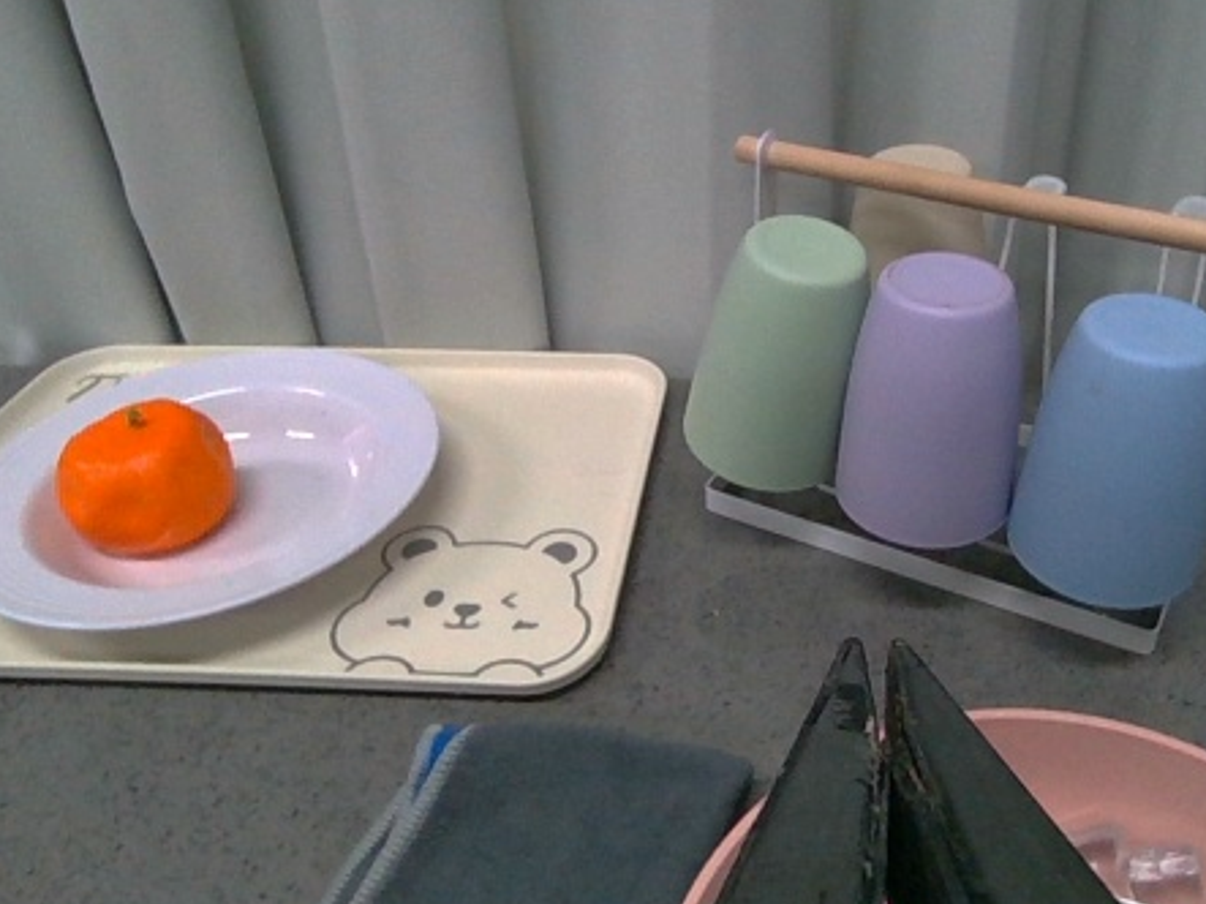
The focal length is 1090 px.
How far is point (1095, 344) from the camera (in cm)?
39.0
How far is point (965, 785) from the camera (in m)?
0.08
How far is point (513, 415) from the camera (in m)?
0.64
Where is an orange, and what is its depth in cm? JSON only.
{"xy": [148, 472], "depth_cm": 49.9}
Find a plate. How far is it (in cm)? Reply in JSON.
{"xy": [330, 431], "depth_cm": 60.4}
